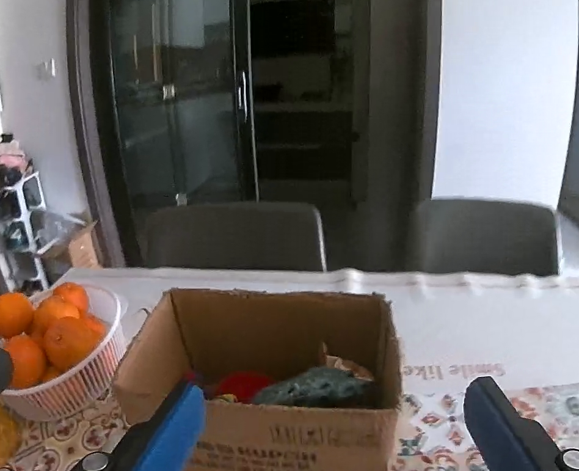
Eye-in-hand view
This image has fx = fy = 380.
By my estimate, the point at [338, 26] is 1.44 metres from the camera.
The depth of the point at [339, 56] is 1.50 metres.
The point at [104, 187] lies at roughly 1.71 metres from the camera.
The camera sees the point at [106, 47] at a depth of 1.44 metres.
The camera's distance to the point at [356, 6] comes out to 1.39 metres.
